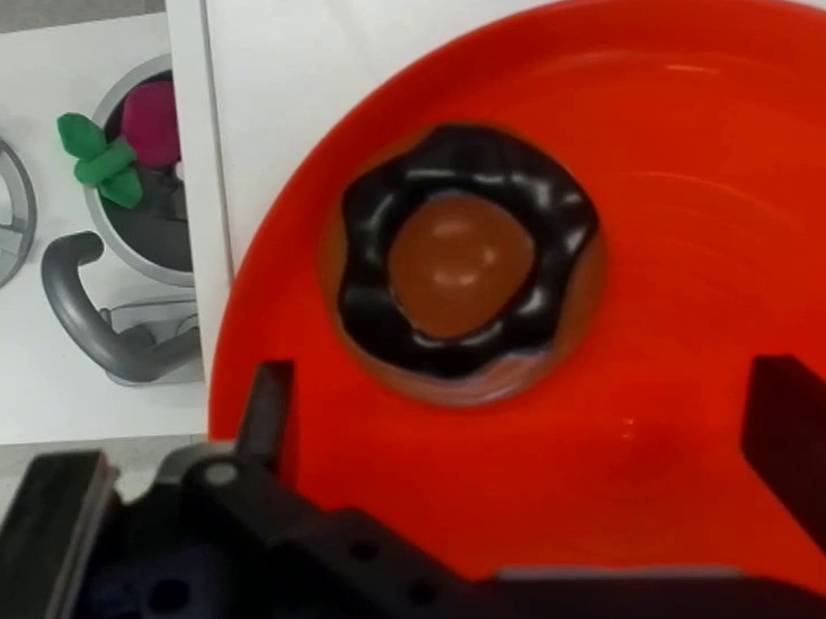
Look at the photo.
I'm curious how wide the donut is. Answer: 56mm
How far away from the viewer does the orange plate sit? Answer: 178mm
